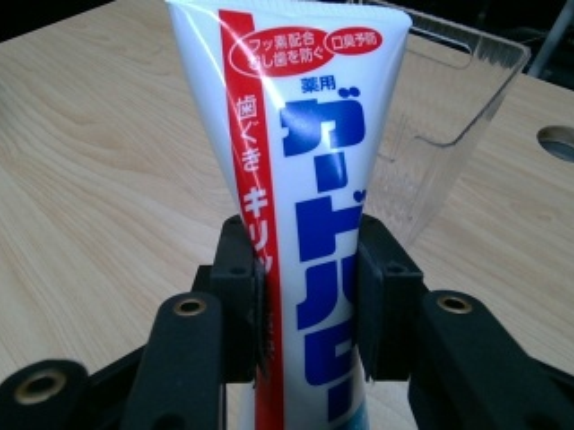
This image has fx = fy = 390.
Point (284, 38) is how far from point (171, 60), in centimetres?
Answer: 38.6
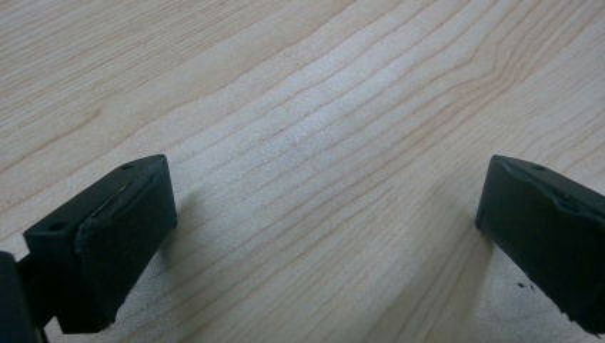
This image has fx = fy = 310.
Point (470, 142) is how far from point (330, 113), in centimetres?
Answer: 5.6
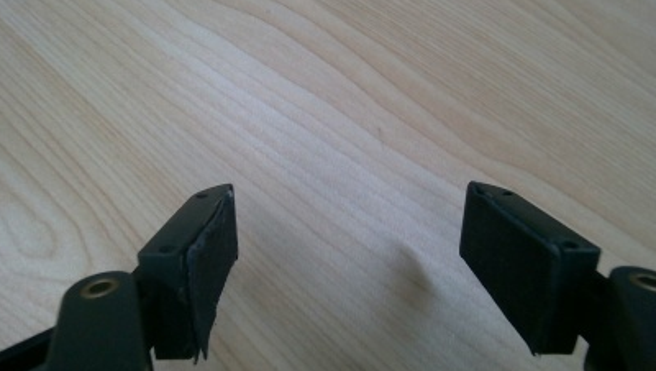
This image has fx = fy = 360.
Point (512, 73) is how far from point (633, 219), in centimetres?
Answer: 7.6
